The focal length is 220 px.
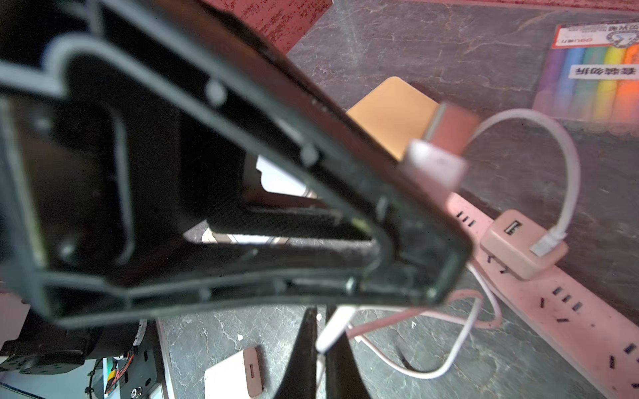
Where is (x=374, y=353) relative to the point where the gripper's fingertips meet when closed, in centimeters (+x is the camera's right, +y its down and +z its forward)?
(6.0, 10.0, 13.4)

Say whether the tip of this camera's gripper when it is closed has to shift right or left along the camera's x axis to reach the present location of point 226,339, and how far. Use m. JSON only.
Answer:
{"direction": "left", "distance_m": 0.122}

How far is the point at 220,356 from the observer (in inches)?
11.71

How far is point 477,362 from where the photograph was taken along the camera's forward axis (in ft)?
0.643

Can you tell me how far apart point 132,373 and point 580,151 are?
2.033 feet

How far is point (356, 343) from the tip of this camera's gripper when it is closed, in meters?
0.179

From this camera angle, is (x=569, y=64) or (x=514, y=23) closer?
(x=569, y=64)

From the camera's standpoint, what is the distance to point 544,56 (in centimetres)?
28.3

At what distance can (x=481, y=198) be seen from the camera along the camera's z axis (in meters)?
0.248

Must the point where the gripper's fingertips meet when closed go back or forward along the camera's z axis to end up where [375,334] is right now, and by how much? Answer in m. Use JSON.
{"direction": "forward", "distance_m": 0.141}

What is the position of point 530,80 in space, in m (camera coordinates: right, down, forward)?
(0.269, -0.133, 0.278)

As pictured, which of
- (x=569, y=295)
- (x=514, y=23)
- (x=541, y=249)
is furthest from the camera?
(x=514, y=23)

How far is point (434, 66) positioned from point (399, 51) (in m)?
0.077

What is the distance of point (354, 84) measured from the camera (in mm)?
407

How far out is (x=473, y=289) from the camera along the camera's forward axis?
217 mm

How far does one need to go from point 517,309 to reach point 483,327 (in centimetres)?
3.2

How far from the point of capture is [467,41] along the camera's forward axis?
13.54 inches

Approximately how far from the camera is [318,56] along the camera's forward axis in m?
0.495

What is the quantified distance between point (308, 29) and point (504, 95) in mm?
511

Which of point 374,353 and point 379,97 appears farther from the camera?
point 379,97

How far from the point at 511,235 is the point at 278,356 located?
26.4 cm

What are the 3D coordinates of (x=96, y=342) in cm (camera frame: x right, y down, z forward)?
(-29.9, 18.8, 30.6)

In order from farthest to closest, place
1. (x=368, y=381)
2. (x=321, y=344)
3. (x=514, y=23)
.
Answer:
1. (x=514, y=23)
2. (x=368, y=381)
3. (x=321, y=344)

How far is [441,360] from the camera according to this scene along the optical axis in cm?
20.6

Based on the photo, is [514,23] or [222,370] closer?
[222,370]

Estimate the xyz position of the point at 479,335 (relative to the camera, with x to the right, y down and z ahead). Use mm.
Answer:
(149, 118, 203)

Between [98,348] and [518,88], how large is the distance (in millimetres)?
639
